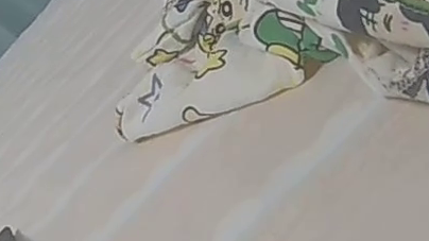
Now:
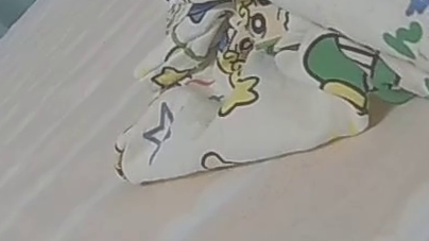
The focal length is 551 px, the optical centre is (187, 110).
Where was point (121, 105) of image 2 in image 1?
[122, 85]
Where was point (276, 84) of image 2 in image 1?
[238, 52]
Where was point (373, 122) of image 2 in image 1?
[308, 76]
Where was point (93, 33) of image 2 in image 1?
[99, 33]
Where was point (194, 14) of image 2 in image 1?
[179, 5]
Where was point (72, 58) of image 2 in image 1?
[80, 55]
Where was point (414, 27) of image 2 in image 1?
out of view
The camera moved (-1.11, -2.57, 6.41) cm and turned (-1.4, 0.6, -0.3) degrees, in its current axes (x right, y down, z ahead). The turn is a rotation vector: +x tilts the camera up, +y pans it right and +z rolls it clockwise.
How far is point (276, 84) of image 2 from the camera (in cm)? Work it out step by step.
In image 1: (238, 52)
Lens distortion: small
Without the rotation = (238, 52) rotated by (1.4, -0.6, 0.3) degrees = (233, 39)
Shift in y = 39 - 84 = -45 px
Pixels from centre = 39 - 110 = -71 px
Depth = (focal length × move down - pixels from centre × move ahead) / shift = (551 × (-2.57) - (-71) × 6.41) / (-45) = (-1416.07 - (-455.11)) / (-45) = -960.96 / (-45) = 21.4 cm
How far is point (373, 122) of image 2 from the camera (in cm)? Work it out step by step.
In image 1: (308, 76)
Lens distortion: too large to triangulate
Estimated depth ≈ 18.3 cm
